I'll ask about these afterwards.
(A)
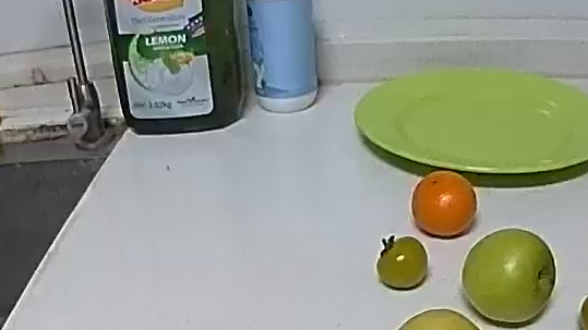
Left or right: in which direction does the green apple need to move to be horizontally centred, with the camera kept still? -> Left.
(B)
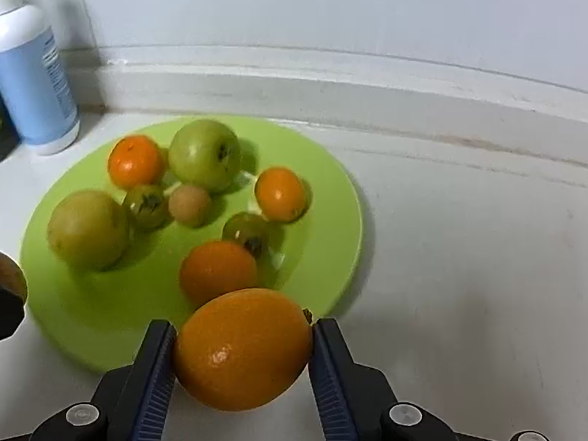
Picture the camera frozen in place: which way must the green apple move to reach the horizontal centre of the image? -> Right.
